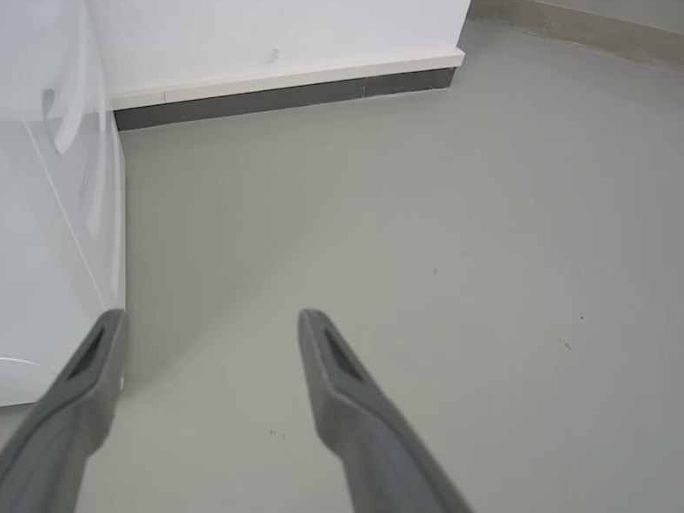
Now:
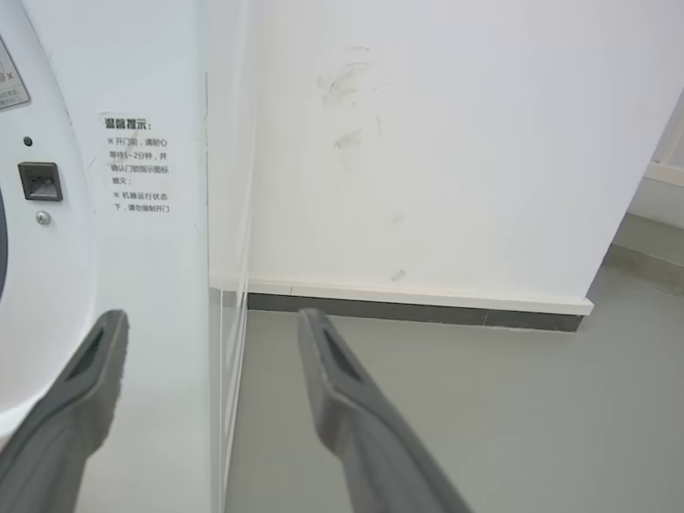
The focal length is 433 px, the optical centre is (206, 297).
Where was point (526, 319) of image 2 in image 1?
[403, 82]
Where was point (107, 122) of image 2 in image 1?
out of view
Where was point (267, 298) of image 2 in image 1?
[138, 111]
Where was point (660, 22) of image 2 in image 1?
out of view
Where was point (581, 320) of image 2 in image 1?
[454, 73]
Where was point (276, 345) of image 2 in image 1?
[158, 160]
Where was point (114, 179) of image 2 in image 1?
out of view
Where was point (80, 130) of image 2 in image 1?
out of view
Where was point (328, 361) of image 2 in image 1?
on the gripper
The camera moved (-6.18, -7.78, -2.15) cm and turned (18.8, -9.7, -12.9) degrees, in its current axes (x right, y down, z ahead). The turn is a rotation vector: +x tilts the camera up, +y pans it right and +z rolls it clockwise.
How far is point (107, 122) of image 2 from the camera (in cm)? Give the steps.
Match in image 1: out of view, so can't triangulate
Depth ≈ 20.7 cm
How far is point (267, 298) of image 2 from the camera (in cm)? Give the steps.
Match in image 1: (138, 111)
Lens distortion: small
Without the rotation = (138, 111) rotated by (-18.8, 9.7, 12.9) degrees = (239, 262)
Disparity in y = 262 - 298 = -36 px
Pixels from centre = 262 - 297 = -35 px
Depth = (focal length · move down - pixels from centre · move ahead) / disparity = (433 · (-7.78) - (-35) · (-2.15)) / (-36) = (-3368.74 - 75.25) / (-36) = -3443.99 / (-36) = 95.7 cm
